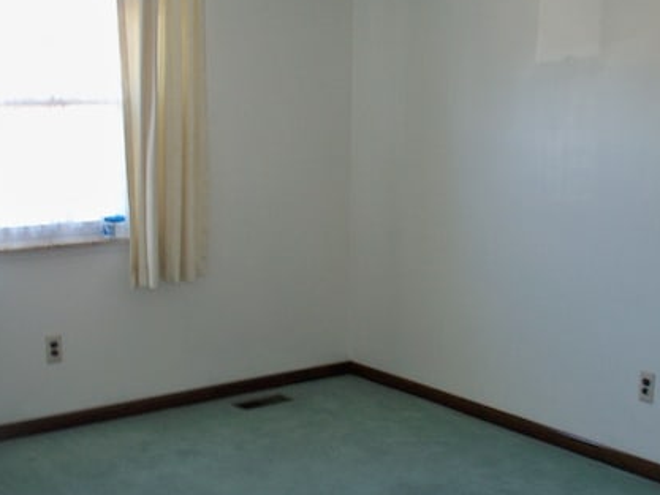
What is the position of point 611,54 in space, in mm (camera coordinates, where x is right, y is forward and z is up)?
(1139, 3746, 781)

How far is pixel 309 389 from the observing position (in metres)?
4.91

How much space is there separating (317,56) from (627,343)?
7.12 feet

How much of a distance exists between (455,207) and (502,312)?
56 cm

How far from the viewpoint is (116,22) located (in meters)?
4.16

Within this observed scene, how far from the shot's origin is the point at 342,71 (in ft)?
16.3

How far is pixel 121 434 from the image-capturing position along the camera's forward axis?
4.26 metres

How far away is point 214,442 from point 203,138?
4.54 ft

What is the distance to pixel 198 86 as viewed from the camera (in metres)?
4.35

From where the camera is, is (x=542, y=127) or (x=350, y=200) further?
(x=350, y=200)

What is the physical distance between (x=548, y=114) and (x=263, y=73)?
57.9 inches

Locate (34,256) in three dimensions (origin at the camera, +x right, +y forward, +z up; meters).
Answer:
(-1.28, 4.13, -0.04)

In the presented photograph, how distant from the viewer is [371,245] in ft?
16.5

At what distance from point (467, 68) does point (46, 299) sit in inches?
86.0

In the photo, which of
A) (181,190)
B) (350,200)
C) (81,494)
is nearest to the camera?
(81,494)

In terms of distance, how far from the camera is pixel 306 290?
503 centimetres

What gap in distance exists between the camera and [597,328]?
3.92 meters

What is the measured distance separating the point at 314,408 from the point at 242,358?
1.61 feet

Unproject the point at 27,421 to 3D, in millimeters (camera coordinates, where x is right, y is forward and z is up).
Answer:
(-1332, 4224, -767)

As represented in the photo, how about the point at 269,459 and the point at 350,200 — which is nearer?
the point at 269,459

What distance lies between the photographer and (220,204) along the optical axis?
15.2 feet

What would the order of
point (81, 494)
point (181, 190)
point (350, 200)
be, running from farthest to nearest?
1. point (350, 200)
2. point (181, 190)
3. point (81, 494)
